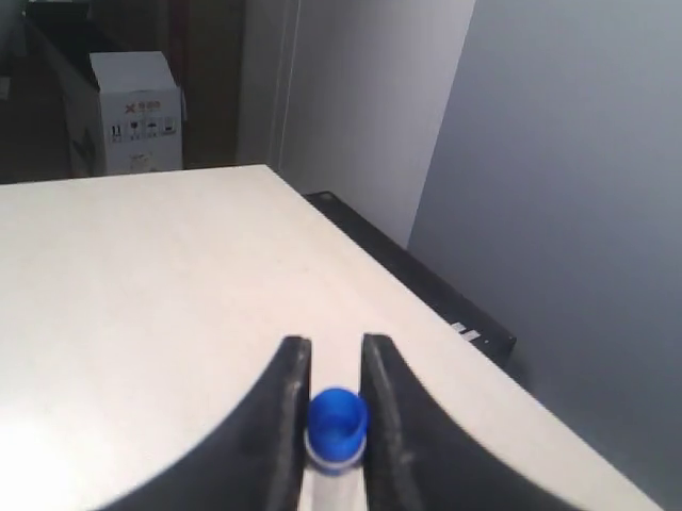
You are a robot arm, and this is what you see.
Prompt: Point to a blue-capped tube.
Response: (338, 419)

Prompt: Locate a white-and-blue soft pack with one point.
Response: No white-and-blue soft pack in view, so I can't say.

